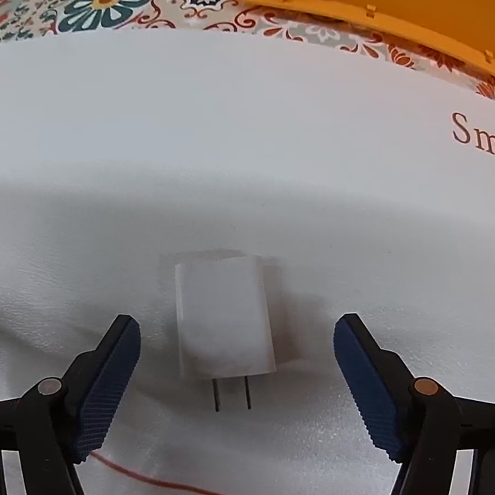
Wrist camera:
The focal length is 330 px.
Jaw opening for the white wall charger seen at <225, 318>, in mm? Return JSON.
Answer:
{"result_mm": 35}
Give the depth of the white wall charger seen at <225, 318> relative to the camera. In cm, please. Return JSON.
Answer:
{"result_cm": 12.3}
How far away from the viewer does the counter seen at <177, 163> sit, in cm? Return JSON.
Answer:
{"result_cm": 16.7}
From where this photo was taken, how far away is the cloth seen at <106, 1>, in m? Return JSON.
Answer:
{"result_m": 0.221}
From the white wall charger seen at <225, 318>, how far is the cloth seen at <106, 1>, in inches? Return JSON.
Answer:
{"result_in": 10.8}
